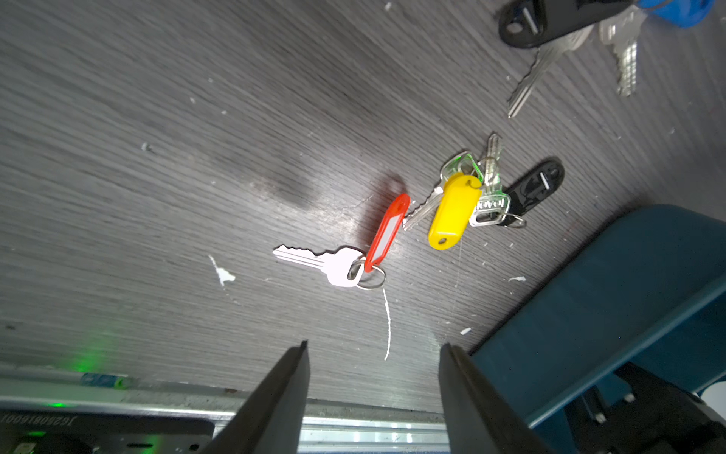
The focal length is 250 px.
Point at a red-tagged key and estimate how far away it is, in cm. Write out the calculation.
Position in the image: (397, 212)
Edge pixels: (369, 272), (404, 193)
Span in pixels = sqrt((404 - 369)**2 + (272 - 193)**2) = 86 px
True span ~ 5.1 cm
Distance from the camera = focal length * true span / span in pixels = 250 * 5.1 / 86 = 14.8 cm
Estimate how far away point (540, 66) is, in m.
0.120
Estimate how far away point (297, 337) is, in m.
0.178
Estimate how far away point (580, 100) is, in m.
0.134
